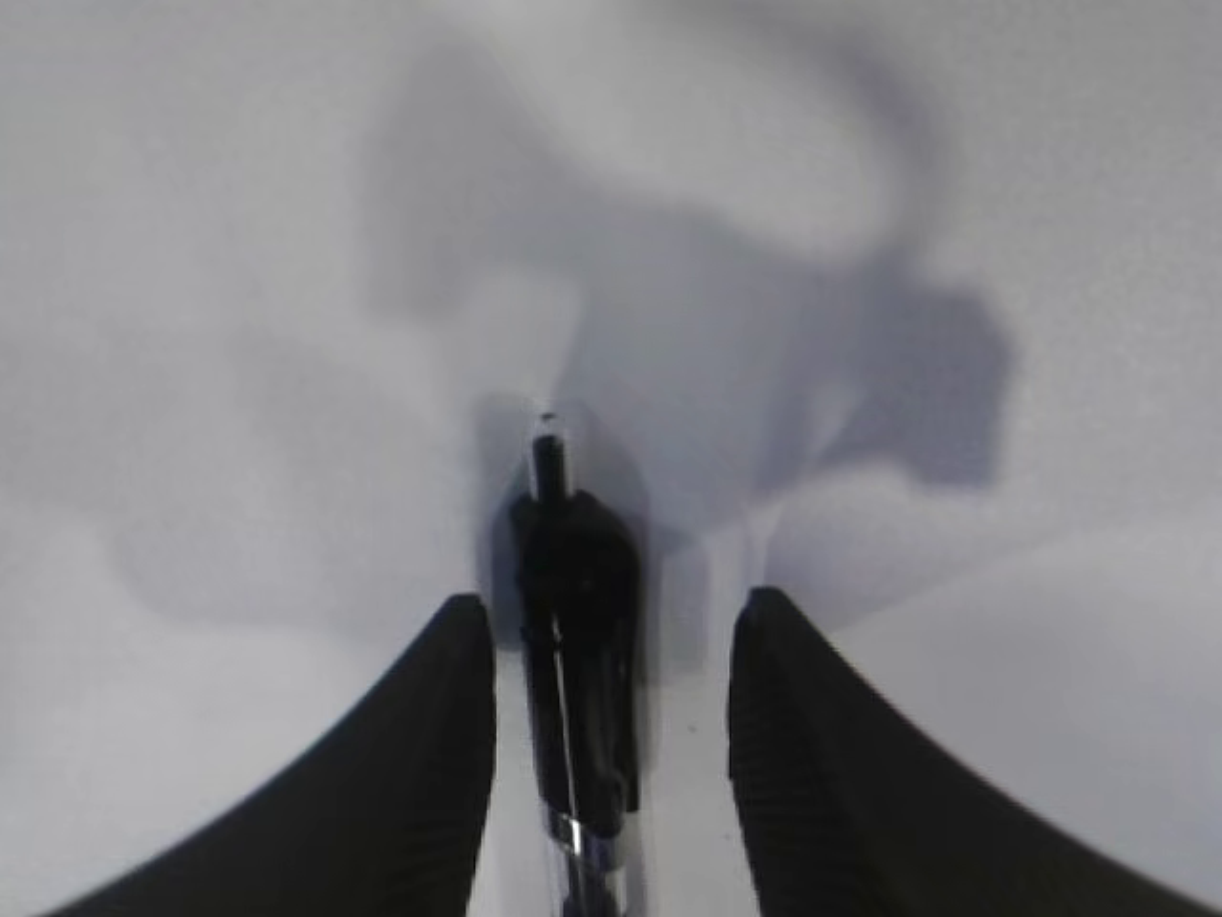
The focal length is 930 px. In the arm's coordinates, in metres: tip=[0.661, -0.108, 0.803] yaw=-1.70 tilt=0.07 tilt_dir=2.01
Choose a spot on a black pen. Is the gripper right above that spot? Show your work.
Black pen: pixel (579, 564)
Where the gripper would land: (606, 620)
Offset right in the picture ≈ -0.003 m
Offset up in the picture ≈ 0.010 m
Picture right, in the arm's axes = (cos(yaw), sin(yaw)) = (cos(-1.70), sin(-1.70)) = (-0.129, -0.992)
Picture up, in the arm's axes = (-sin(yaw), cos(yaw)) = (0.992, -0.129)
Move = offset right * picture right + offset up * picture up = -0.003 * (-0.129, -0.992) + 0.010 * (0.992, -0.129) = (0.010, 0.002) m
Goal = tip + move = (0.661, -0.108) + (0.010, 0.002) = (0.671, -0.106) m
Distance to move = sqrt(0.010^2 + 0.002^2) = 0.010 m
Lined up (within 0.02 m)? 0.010 < 0.02, so yes
